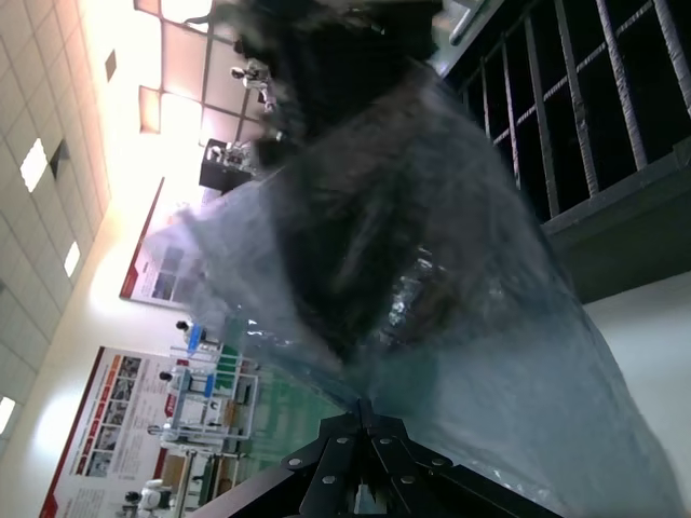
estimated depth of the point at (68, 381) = 6.28 m
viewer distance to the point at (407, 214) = 0.19 m
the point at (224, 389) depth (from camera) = 6.03 m
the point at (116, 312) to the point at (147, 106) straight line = 3.46 m
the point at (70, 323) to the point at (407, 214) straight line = 7.81 m
